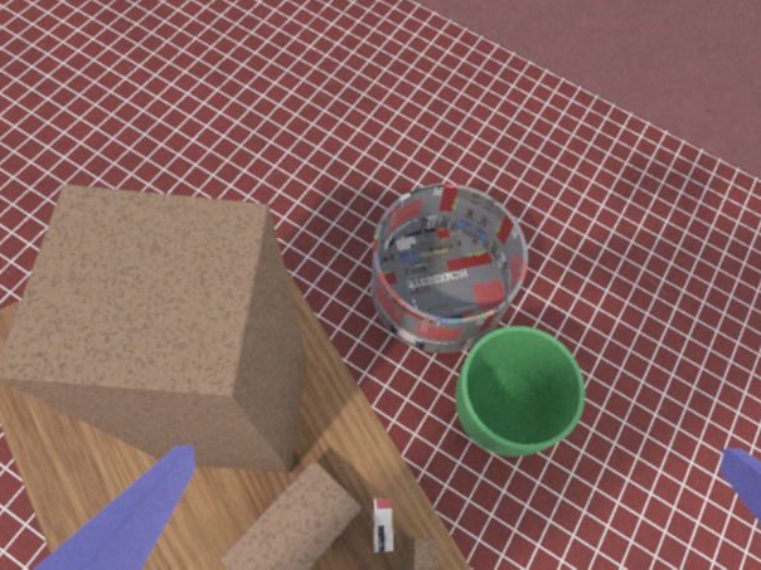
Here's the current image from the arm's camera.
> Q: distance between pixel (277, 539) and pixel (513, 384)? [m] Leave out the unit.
0.212
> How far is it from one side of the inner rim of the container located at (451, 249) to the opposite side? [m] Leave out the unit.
0.114
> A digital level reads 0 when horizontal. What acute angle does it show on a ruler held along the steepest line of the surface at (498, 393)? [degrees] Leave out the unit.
0
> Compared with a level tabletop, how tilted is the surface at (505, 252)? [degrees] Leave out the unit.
90
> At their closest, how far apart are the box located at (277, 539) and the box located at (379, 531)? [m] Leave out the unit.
0.007
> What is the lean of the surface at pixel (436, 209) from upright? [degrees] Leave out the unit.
0
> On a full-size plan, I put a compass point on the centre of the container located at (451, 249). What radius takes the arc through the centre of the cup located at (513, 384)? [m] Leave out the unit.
0.117
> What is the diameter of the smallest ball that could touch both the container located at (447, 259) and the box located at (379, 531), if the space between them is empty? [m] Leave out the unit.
0.124
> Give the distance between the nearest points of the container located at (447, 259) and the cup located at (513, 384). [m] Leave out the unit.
0.013
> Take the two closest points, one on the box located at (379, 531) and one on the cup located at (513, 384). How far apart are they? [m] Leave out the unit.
0.072
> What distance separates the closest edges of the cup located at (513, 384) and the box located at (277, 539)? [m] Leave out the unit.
0.092
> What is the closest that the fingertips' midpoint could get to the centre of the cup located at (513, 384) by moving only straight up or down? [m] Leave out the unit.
0.132
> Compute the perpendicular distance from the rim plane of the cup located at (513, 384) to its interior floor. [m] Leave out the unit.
0.071
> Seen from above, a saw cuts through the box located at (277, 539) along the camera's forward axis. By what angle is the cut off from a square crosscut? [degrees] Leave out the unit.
47
